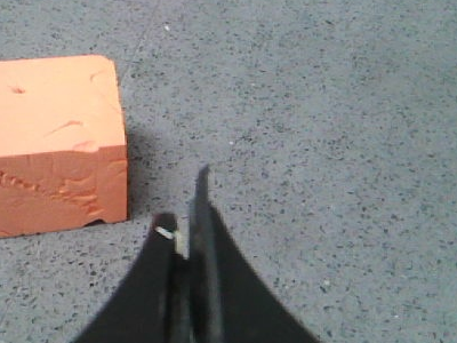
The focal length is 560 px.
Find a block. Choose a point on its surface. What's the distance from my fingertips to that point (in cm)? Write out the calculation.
Where the fingertips would meet: at (191, 254), depth ≈ 11.7 cm
Block: at (49, 144), depth ≈ 23.4 cm
Forward = object depth - fingertip depth = 23.4 - 11.7 = 11.7 cm
Right of the fingertips ≈ -5.6 cm
Down from the fingertips ≈ -1.3 cm
Distance = sqrt(forward^2 + right^2 + down^2) = sqrt(11.7^2 + (-5.6)^2 + (-1.3)^2) = 13.0 cm
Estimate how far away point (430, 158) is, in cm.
32.2
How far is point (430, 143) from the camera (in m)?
0.330
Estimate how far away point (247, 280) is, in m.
0.085
